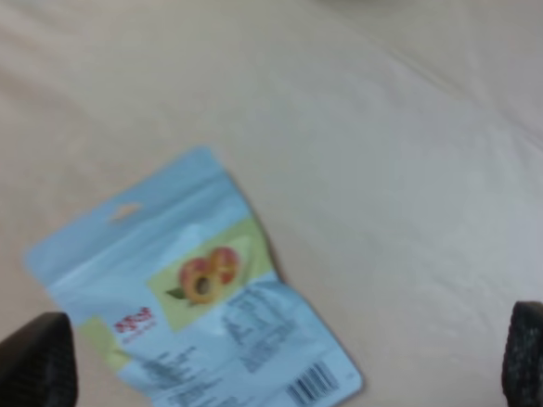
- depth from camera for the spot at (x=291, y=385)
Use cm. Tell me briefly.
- Maybe 38.0 centimeters.
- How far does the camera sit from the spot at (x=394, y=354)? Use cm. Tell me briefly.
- Looks like 41.2 centimeters.
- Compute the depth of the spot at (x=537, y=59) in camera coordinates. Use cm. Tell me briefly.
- I'd estimate 42.0 centimeters.
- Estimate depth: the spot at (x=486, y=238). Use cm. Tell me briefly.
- It's about 41.9 centimeters away.
